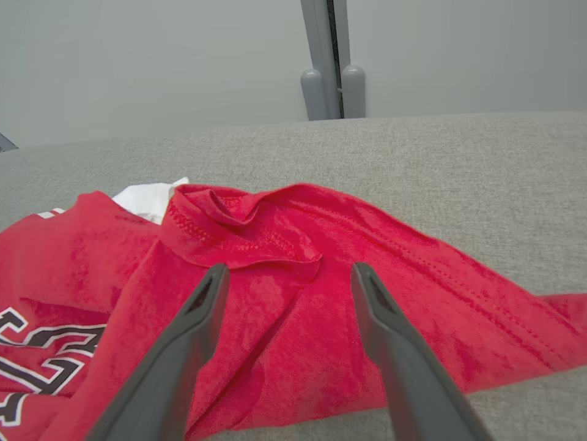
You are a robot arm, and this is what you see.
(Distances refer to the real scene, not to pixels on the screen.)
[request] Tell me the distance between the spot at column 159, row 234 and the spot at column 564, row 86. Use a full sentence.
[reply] The Euclidean distance from the spot at column 159, row 234 to the spot at column 564, row 86 measures 60.2 cm.
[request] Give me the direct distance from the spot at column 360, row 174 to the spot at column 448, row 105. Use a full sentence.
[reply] The vector from the spot at column 360, row 174 to the spot at column 448, row 105 has a length of 41.8 cm.
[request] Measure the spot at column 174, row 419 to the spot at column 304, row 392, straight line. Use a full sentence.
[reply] The Euclidean distance from the spot at column 174, row 419 to the spot at column 304, row 392 measures 7.2 cm.
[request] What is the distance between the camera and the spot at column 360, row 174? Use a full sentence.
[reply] The spot at column 360, row 174 sits 21.2 cm from the camera.
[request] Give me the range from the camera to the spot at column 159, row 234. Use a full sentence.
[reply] The camera sees the spot at column 159, row 234 at a depth of 13.4 cm.
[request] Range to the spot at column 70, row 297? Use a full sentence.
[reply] From where the picture was taken, the spot at column 70, row 297 is about 14.3 cm away.
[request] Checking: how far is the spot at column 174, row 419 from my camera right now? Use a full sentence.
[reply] The distance from the camera to the spot at column 174, row 419 is 5.9 cm.
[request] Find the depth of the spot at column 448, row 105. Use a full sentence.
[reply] In camera coordinates, the spot at column 448, row 105 has a depth of 53.1 cm.
